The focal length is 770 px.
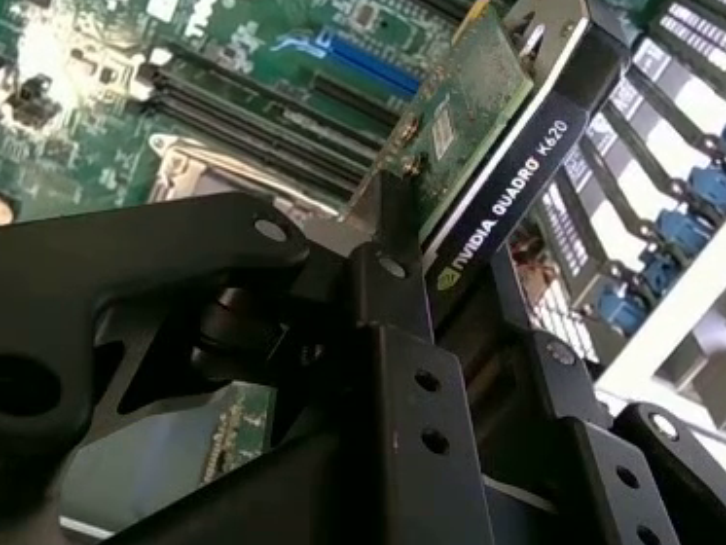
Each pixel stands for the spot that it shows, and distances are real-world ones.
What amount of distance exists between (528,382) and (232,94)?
307 mm

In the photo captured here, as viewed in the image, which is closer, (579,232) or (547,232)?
(579,232)

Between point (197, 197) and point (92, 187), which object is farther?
point (92, 187)

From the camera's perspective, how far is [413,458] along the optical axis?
0.078 metres

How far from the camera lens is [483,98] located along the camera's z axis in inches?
5.73

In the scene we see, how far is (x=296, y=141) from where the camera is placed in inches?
15.68

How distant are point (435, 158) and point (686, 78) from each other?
0.666 feet

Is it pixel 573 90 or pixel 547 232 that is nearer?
pixel 573 90

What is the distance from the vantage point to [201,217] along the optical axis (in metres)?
0.104

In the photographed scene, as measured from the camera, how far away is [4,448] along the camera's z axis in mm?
63

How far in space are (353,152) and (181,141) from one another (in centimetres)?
8.9

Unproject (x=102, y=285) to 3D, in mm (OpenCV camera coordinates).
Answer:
(-28, 1, 85)

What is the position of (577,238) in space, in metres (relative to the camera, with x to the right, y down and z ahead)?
(0.096, -0.015, 0.341)

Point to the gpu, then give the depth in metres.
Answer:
(491,113), 0.138 metres

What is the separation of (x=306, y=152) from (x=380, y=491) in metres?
0.340

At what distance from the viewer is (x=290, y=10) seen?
36.7 cm

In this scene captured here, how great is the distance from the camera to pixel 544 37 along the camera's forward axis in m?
0.134

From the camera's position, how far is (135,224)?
9.6 cm
